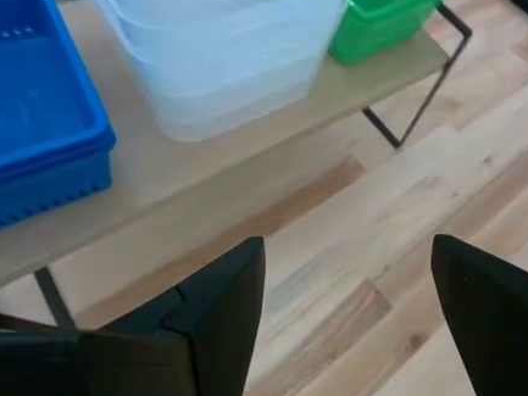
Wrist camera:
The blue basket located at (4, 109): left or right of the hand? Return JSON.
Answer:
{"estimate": "left"}
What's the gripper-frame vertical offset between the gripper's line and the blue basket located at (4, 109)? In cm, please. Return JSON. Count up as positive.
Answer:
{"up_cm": 1.8}
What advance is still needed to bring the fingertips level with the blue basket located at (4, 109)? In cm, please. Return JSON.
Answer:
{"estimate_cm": 14.4}
